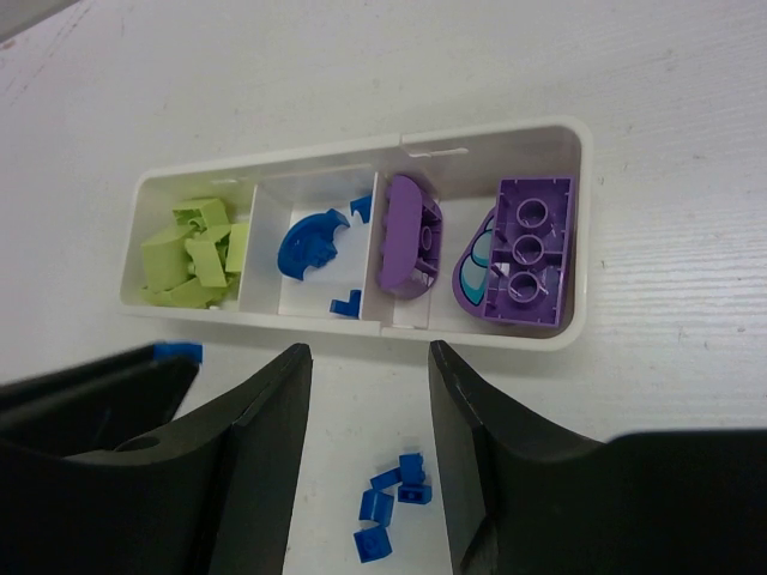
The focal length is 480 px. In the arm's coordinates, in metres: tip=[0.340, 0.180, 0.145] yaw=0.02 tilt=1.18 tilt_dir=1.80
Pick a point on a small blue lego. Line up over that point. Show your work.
Small blue lego: pixel (374, 545)
Going straight down, the gripper lands at: (481, 378)
Offset right in the picture ≈ -0.064 m
Offset up in the picture ≈ -0.089 m
Picture right, in the arm's axes = (cos(yaw), sin(yaw)) = (cos(0.02), sin(0.02)) = (1.000, 0.020)
Picture up, in the arm's axes = (-sin(yaw), cos(yaw)) = (-0.020, 1.000)
Move = offset right · picture right + offset up · picture up = -0.064 · (1.000, 0.020) + (-0.089) · (-0.020, 1.000) = (-0.062, -0.090) m
Goal = tip + move = (0.340, 0.180) + (-0.062, -0.090) = (0.278, 0.090) m
Length of the move = √((-0.062)² + (-0.090)²) = 0.109 m
Lined up before moving (within 0.02 m)? 0.109 ≥ 0.02, so no
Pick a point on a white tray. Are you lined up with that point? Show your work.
White tray: pixel (272, 188)
Going straight down, the gripper lands at: (481, 378)
Offset right in the picture ≈ -0.117 m
Offset up in the picture ≈ 0.120 m
Picture right, in the arm's axes = (cos(yaw), sin(yaw)) = (cos(0.02), sin(0.02)) = (1.000, 0.020)
Picture up, in the arm's axes = (-sin(yaw), cos(yaw)) = (-0.020, 1.000)
Move = offset right · picture right + offset up · picture up = -0.117 · (1.000, 0.020) + 0.120 · (-0.020, 1.000) = (-0.119, 0.118) m
Goal = tip + move = (0.340, 0.180) + (-0.119, 0.118) = (0.221, 0.298) m
Length of the move = √((-0.119)² + 0.118²) = 0.168 m
Lined up (within 0.02 m)? 0.168 ≥ 0.02, so no
